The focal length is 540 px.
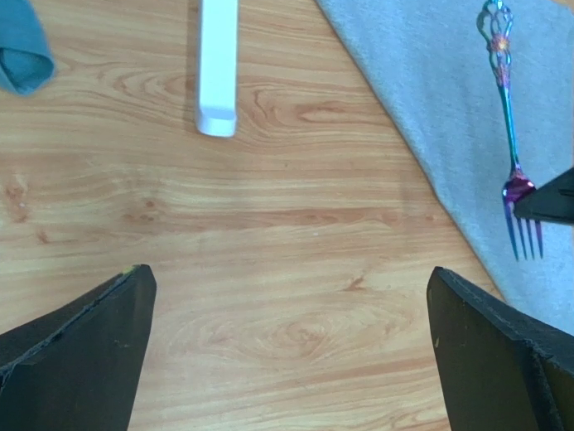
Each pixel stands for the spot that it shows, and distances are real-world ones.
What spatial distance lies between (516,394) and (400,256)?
428 millimetres

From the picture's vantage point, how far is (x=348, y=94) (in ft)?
1.666

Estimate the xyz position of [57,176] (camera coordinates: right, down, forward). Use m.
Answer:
(-0.163, -0.028, 0.383)

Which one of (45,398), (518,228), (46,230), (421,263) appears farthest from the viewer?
(421,263)

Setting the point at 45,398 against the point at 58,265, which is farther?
the point at 58,265

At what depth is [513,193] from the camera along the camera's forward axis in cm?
43.0

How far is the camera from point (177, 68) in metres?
0.434

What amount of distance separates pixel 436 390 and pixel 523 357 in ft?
1.513

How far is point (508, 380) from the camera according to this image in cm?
9.3

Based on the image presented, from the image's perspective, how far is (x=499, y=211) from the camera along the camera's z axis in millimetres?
579

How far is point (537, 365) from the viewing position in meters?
0.083

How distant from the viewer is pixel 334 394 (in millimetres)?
462

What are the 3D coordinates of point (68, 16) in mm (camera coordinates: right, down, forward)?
(-163, -149, 400)

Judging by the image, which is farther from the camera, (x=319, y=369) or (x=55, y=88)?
(x=319, y=369)

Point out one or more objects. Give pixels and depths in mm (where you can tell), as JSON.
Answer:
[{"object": "napkin", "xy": [415, 57], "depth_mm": 551}, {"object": "fork", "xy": [506, 94]}]

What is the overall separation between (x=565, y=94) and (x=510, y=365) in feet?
2.183

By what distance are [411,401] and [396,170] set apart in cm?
21.8

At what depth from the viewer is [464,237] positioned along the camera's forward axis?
0.553m
